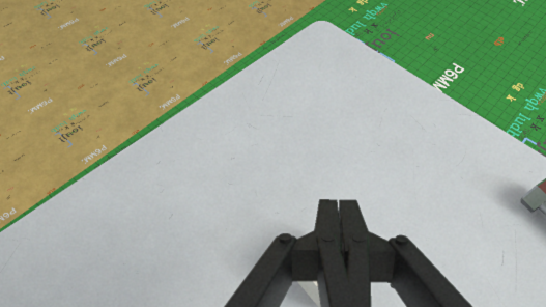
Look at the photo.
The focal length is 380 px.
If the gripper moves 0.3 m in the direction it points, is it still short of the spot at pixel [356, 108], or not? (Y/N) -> N
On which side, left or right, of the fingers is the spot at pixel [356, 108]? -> That's right.
